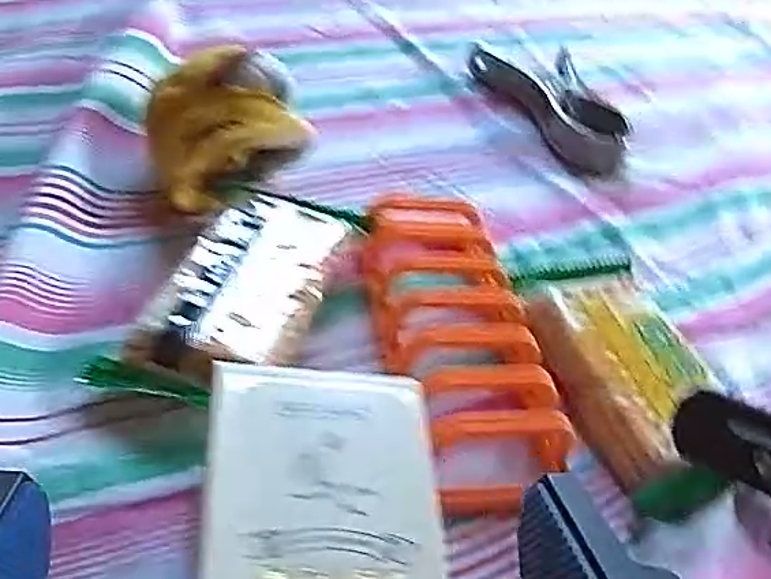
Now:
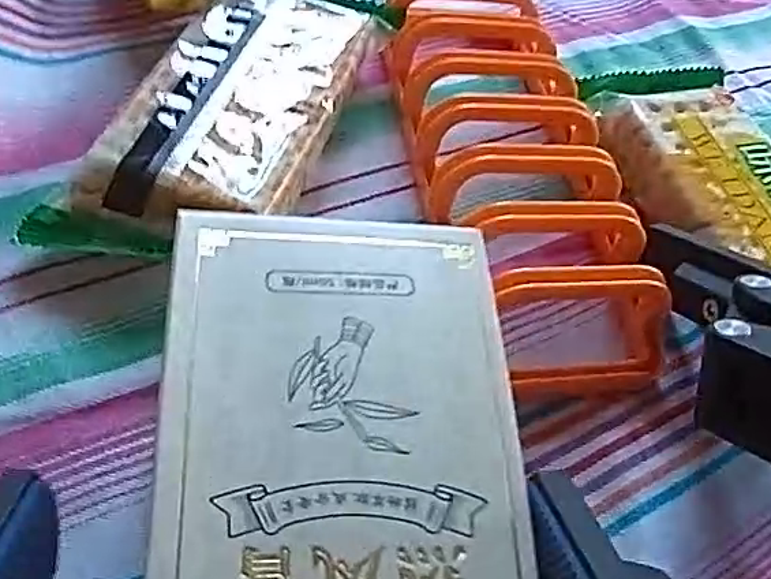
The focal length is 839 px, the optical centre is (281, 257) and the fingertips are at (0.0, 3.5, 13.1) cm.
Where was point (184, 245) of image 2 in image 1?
[218, 383]
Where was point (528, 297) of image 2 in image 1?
[463, 435]
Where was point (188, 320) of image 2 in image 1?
[222, 433]
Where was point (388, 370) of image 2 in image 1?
[356, 466]
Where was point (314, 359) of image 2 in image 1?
[307, 459]
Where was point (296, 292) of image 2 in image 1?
[295, 417]
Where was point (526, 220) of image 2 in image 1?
[464, 381]
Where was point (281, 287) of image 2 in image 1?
[285, 412]
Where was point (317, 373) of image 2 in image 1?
[309, 468]
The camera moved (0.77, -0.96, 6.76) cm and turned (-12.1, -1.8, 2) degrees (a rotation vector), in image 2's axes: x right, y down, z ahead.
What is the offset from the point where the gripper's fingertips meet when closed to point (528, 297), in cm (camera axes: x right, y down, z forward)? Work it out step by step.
Same point in image 1: (463, 435)
Lens distortion: too large to triangulate
Estimated depth ≈ 17.6 cm
Right of the camera = (x - centre x) × depth / focal length = (528 - 281) × 17.6 / 839 = 5.2 cm
Down from the camera = (y - centre y) × depth / focal length = (297 - 257) × 17.6 / 839 = 0.8 cm
From the fingertips = (right, down, depth) - fingertips = (5.2, 0.8, 17.6) - (0.0, 3.5, 13.1) = (5.2, -2.7, 4.5) cm
Would closing now pinch that exact spot? no
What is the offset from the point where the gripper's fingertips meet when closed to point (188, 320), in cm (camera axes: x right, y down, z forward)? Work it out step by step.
Same point in image 1: (222, 433)
Lens distortion: small
With the camera's turn undone = (222, 433) rotated by (12.1, 1.8, -2) degrees = (252, 255)
Disparity in y = 255 - 320 = -65 px
Pixels from centre = 255 - 257 = -2 px
Depth = (focal length × move down - pixels from centre × move ahead) / disparity = (839 × (-0.96) - (-2) × 6.76) / (-65) = (-805.44 - (-13.52)) / (-65) = -791.92 / (-65) = 12.2 cm
Right of the camera = (x - centre x) × depth / focal length = (188 - 281) × 12.2 / 839 = -1.4 cm
Down from the camera = (y - centre y) × depth / focal length = (320 - 257) × 12.2 / 839 = 0.9 cm
From the fingertips = (right, down, depth) - fingertips = (-1.4, 0.9, 12.2) - (0.0, 3.5, 13.1) = (-1.4, -2.6, -0.9) cm
Would closing now pinch that exact spot? no
